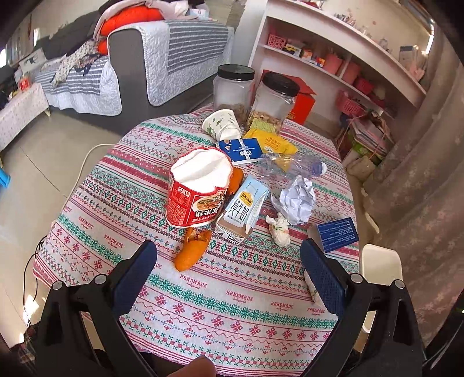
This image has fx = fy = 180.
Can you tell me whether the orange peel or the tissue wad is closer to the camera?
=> the orange peel
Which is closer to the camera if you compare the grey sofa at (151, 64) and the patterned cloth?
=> the patterned cloth
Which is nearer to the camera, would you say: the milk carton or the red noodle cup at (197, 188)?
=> the red noodle cup
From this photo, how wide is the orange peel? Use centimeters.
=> 3.1cm
